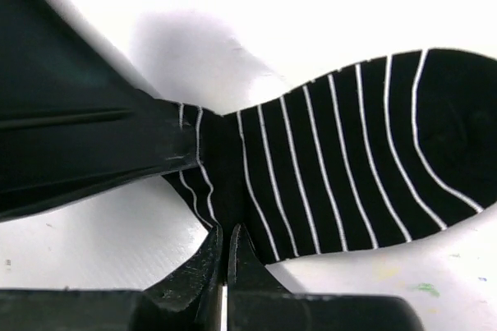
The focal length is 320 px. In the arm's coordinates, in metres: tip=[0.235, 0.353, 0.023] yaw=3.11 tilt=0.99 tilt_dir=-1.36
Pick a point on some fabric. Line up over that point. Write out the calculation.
Fabric: at (374, 156)
Going straight down, the gripper lands at: (238, 234)
Offset right in the picture ≈ 0.063 m
Offset up in the picture ≈ 0.035 m
Picture right, in the arm's axes = (cos(yaw), sin(yaw)) = (cos(3.11), sin(3.11)) = (-1.000, 0.032)
Picture up, in the arm's axes = (-sin(yaw), cos(yaw)) = (-0.032, -1.000)
Move = offset right * picture right + offset up * picture up = 0.063 * (-1.000, 0.032) + 0.035 * (-0.032, -1.000) = (-0.064, -0.033) m
Target = tip + move = (0.235, 0.353) + (-0.064, -0.033) = (0.171, 0.320) m
Length of the move = sqrt((-0.064)^2 + (-0.033)^2) = 0.072 m
Lined up before the move (within 0.02 m)? 0.072 >= 0.02, so no
